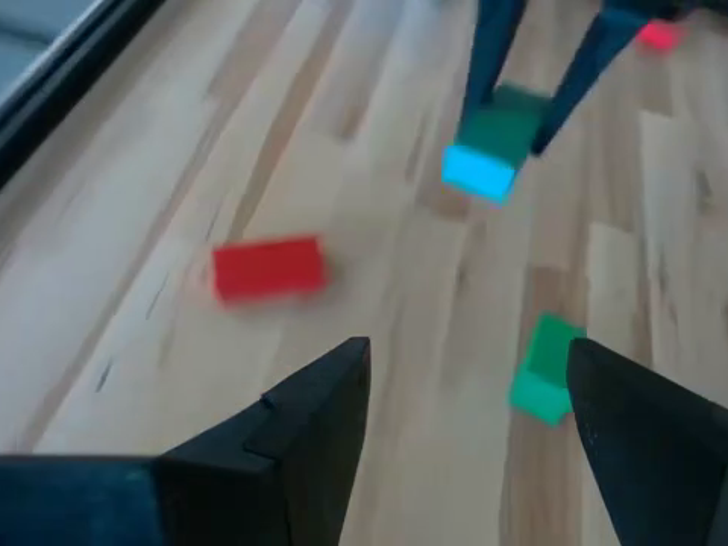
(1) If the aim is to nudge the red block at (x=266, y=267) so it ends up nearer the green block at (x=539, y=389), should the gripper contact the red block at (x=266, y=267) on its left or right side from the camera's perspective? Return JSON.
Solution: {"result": "left"}
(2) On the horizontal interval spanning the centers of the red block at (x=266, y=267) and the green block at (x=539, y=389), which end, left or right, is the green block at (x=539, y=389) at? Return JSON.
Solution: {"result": "right"}
